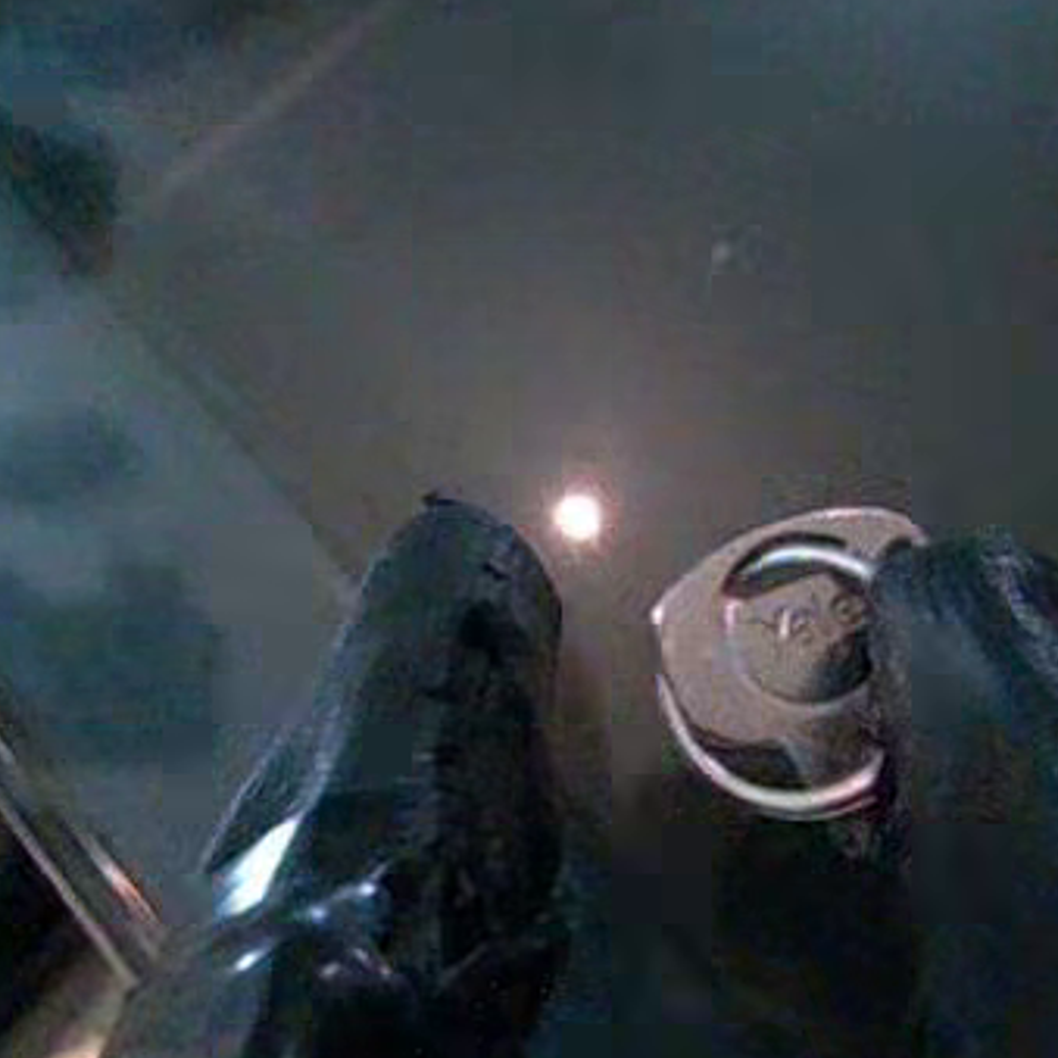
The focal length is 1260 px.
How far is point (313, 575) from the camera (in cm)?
12.9
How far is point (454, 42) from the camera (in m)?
0.144
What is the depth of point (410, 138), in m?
0.135
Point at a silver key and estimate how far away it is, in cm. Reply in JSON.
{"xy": [759, 631], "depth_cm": 9.7}
